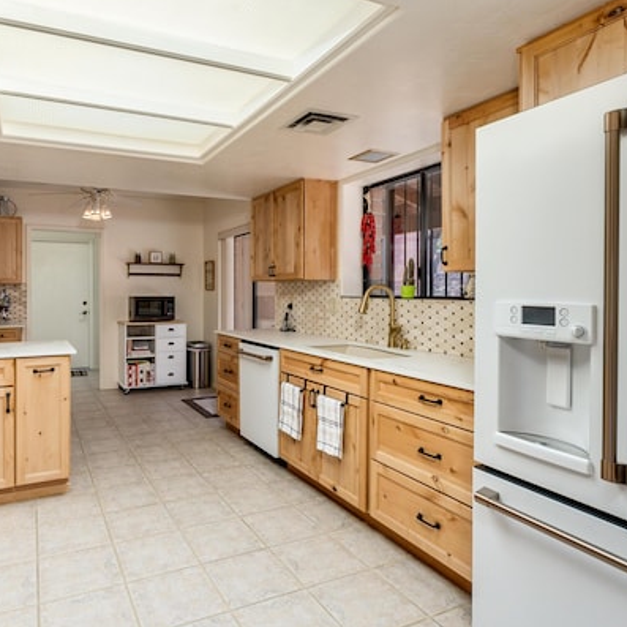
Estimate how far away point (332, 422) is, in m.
2.754
